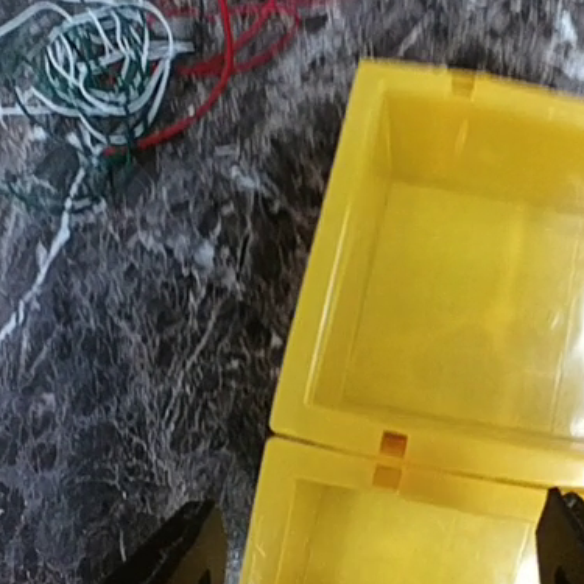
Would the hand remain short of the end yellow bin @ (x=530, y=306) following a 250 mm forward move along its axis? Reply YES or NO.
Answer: NO
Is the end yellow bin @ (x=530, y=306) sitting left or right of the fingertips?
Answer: With respect to the fingers, the end yellow bin @ (x=530, y=306) is located on the right.
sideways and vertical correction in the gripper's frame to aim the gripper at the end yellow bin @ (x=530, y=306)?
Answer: The sideways and vertical offset from the gripper's axis to the end yellow bin @ (x=530, y=306) is 64 mm right and 25 mm down.
